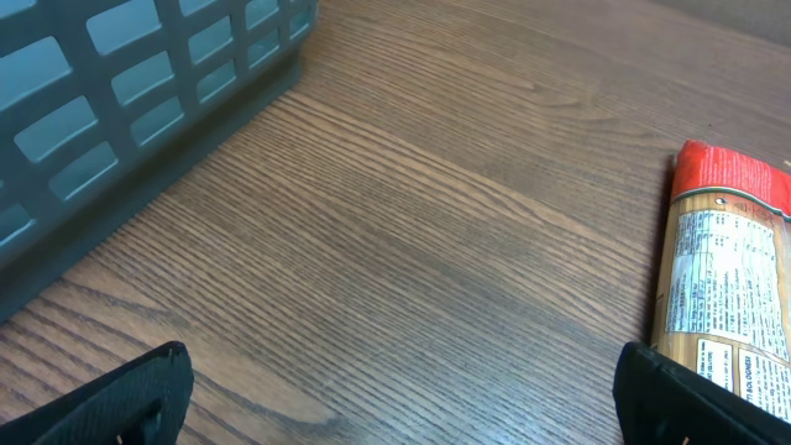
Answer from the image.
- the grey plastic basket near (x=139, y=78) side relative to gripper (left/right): Left
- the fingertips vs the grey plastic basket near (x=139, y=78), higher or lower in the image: Lower
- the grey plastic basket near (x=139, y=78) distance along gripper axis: 10.4 cm
